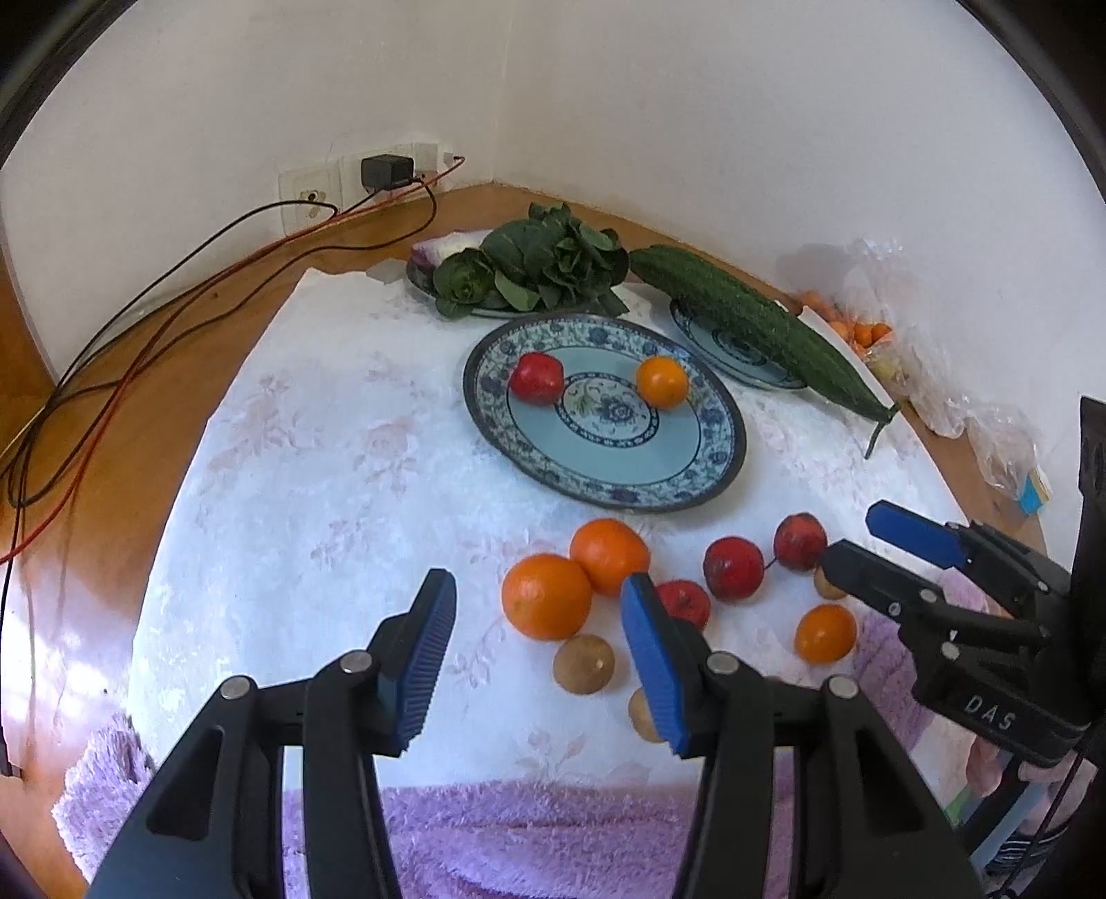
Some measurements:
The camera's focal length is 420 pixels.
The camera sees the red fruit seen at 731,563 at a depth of 0.175 meters.
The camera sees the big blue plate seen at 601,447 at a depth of 0.236 meters.
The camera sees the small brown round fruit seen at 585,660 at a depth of 0.143 meters.
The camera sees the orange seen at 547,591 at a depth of 0.149 meters.
